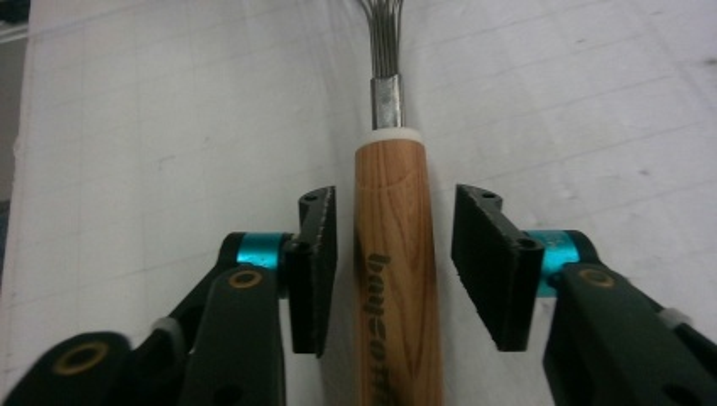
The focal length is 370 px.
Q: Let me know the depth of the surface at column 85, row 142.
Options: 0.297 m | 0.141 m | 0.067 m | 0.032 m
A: 0.141 m
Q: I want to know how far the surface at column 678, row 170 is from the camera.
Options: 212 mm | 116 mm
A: 116 mm
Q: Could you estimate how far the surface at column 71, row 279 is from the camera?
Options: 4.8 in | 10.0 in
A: 4.8 in
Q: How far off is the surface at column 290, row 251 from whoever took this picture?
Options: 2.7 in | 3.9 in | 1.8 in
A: 2.7 in
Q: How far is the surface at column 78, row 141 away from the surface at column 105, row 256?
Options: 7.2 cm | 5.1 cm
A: 5.1 cm
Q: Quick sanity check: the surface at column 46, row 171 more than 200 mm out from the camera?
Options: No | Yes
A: No
